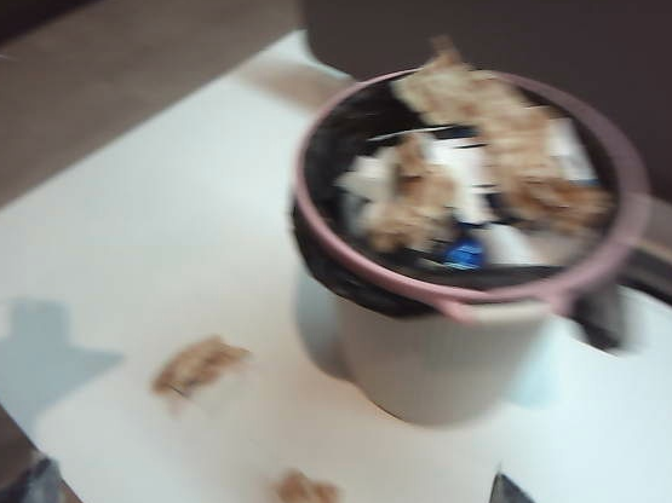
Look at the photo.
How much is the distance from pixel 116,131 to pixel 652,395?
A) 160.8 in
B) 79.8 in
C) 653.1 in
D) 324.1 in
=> B
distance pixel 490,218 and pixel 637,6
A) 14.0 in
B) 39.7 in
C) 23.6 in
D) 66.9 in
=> A
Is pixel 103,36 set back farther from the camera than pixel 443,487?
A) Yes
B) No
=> A
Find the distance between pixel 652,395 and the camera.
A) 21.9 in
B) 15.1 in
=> A
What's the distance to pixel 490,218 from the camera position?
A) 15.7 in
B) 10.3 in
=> A
